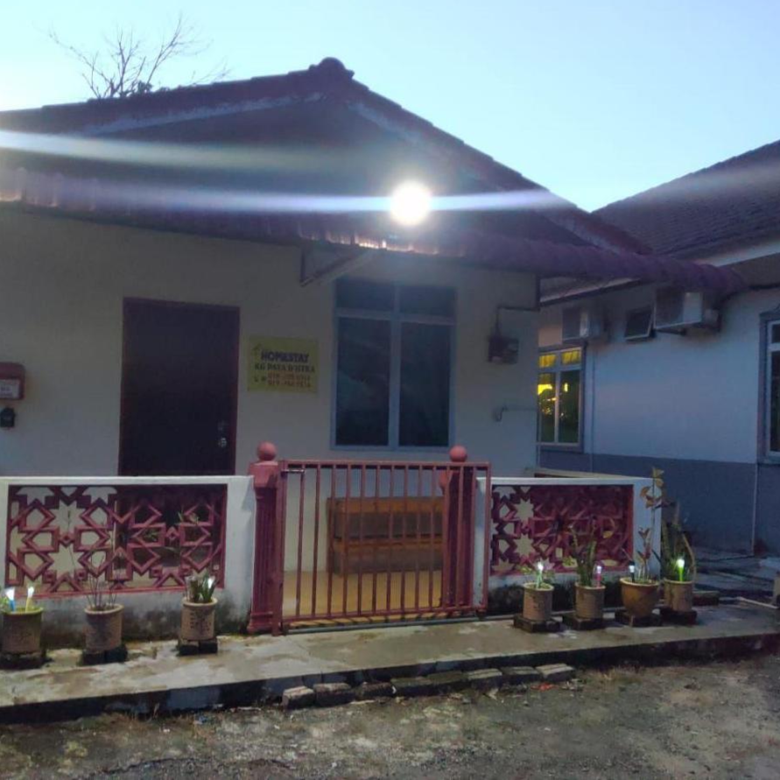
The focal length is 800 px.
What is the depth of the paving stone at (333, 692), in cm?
457.0
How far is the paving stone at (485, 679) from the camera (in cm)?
489.8
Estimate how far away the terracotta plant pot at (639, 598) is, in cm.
603.1
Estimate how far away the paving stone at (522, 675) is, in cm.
499.6
